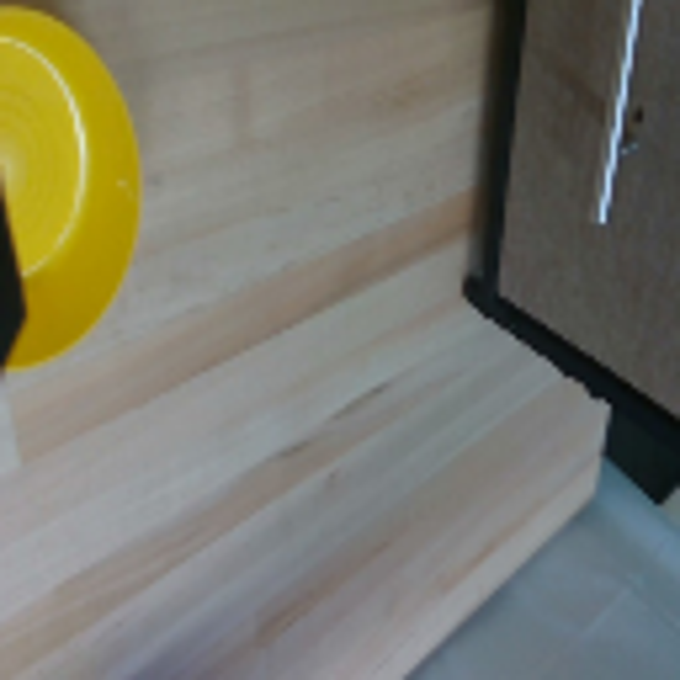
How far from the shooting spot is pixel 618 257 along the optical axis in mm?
488

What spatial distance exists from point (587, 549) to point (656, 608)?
95mm

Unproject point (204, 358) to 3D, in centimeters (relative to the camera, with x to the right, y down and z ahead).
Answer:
(-9.2, 1.0, 44.4)

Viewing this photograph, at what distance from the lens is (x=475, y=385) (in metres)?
0.656

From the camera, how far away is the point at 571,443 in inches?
32.34

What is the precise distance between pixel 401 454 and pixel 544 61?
28.0 cm

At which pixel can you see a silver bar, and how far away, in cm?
(618, 119), 45.6 cm

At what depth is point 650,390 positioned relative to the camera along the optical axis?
1.598ft

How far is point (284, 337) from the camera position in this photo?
0.483 metres

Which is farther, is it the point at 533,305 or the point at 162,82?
the point at 533,305

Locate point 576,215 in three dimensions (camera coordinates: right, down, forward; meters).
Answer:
(0.182, -0.071, 0.510)

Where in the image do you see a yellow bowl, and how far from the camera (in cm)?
(66,188), 34.7 cm

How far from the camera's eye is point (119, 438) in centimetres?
42.1

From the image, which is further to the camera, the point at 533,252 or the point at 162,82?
the point at 533,252

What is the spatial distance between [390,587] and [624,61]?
16.32 inches

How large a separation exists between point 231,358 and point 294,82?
0.146 m

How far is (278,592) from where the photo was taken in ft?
1.828

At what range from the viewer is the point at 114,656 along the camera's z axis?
46.7cm
